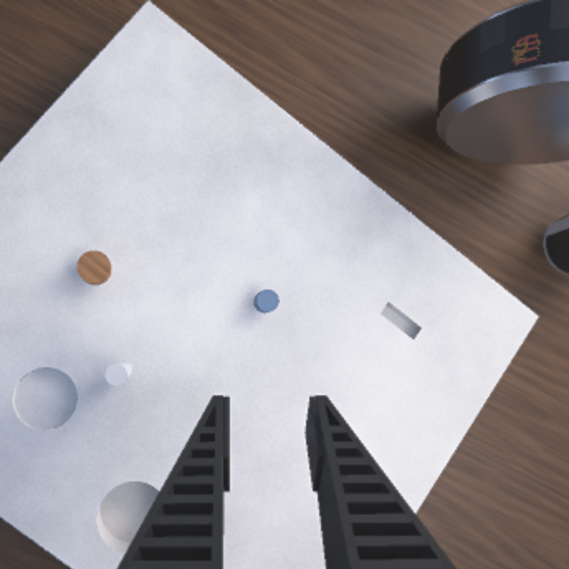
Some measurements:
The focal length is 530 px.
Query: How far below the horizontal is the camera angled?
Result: 74 deg
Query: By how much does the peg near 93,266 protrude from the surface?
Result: 0.7 cm
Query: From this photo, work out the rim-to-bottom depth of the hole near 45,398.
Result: 0.4 cm
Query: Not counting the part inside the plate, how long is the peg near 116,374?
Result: 4.9 cm
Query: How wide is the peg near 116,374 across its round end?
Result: 0.6 cm
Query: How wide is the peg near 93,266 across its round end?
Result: 1.2 cm
